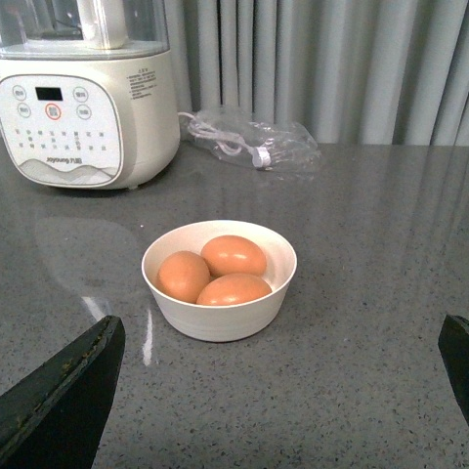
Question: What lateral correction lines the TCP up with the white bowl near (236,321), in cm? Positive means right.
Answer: -1.3

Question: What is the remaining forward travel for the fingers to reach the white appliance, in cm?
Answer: 37.0

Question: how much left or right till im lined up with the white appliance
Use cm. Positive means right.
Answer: -18.2

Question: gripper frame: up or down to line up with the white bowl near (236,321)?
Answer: down

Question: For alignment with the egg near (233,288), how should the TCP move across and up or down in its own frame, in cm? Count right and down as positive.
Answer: (-1.5, 9.7)

